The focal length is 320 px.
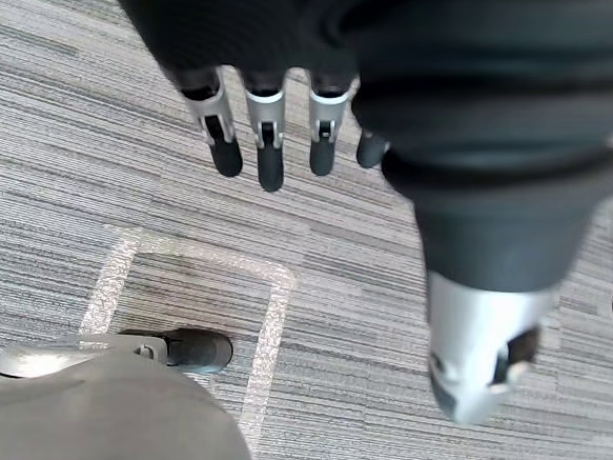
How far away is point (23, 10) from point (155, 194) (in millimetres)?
402

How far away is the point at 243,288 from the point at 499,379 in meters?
0.527

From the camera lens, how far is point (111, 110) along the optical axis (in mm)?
565

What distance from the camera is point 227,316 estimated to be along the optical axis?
0.550 metres

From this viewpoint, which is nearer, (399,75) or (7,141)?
(399,75)

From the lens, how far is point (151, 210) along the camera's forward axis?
21.68 inches

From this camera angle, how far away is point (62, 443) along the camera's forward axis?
147mm

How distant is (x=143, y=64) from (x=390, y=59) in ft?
2.259

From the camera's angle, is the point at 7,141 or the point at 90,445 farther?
the point at 7,141

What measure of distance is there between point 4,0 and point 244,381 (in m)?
0.789

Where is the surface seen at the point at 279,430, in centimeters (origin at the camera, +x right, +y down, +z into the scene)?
(-4.7, 34.4, 53.9)

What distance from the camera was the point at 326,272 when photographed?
0.614 metres

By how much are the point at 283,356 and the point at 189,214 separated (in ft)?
0.999

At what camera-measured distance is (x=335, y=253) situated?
62.8cm

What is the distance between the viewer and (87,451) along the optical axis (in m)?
0.147

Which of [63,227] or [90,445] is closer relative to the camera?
[90,445]

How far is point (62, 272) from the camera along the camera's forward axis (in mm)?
500

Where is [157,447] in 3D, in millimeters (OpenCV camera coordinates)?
(-80, 117, 167)

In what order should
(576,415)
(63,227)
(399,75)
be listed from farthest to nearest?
1. (576,415)
2. (63,227)
3. (399,75)

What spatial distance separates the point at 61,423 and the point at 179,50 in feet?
0.639

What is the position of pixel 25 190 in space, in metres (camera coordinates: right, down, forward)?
(-0.450, -0.064, 0.507)

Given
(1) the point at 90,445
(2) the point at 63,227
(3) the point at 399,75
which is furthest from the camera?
(2) the point at 63,227

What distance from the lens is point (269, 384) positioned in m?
0.548
